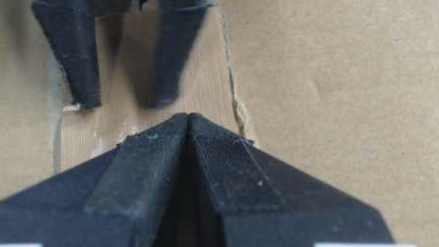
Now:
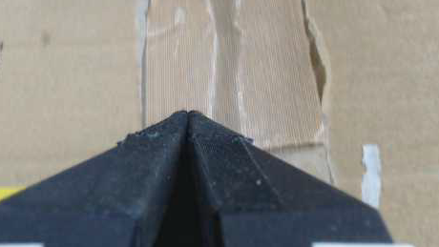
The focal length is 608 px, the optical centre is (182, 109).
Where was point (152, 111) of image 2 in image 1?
out of view
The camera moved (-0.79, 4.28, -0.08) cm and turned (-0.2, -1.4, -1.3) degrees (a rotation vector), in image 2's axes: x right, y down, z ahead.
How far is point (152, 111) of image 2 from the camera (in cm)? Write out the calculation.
Match in image 1: out of view, so can't triangulate
Estimated depth ≈ 16.2 cm
